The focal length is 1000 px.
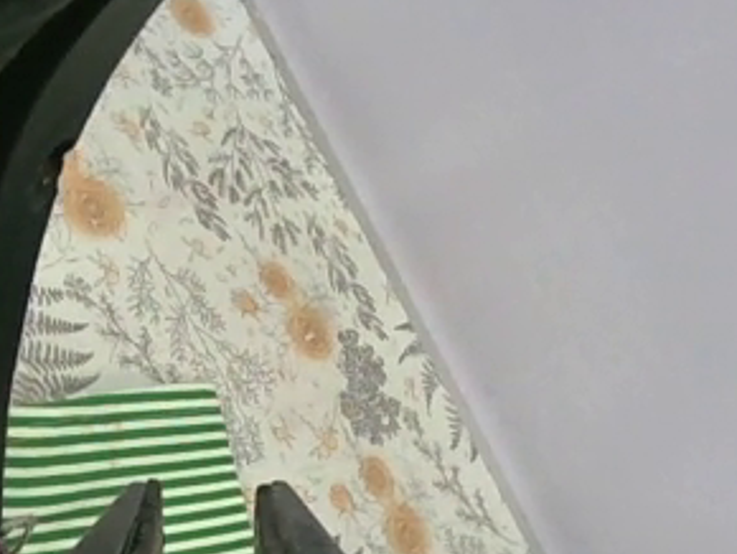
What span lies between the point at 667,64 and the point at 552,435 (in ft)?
0.87

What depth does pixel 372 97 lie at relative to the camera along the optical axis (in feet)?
2.59

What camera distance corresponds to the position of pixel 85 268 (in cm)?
56.4

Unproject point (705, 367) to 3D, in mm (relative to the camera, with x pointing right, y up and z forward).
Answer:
(214, -60, 676)

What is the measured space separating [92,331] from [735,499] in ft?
1.41

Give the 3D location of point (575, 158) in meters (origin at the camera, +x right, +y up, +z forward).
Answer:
(0.135, 0.077, 0.704)

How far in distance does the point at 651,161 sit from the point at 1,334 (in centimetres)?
60.5

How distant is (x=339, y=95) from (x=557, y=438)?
313 millimetres

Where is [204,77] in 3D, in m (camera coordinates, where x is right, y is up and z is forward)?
(-0.119, 0.143, 0.724)

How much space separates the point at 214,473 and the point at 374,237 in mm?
288

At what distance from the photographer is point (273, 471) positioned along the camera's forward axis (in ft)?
1.94

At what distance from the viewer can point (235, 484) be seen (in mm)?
550

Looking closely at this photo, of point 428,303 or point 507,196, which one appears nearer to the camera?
point 507,196

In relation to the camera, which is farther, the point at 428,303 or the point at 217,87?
the point at 428,303

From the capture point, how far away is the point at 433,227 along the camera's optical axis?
2.554 feet

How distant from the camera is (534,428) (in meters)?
0.76

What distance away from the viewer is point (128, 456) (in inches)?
19.62

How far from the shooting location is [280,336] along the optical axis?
2.142 feet

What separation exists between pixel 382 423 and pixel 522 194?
19.0cm

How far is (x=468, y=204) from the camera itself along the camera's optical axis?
757mm
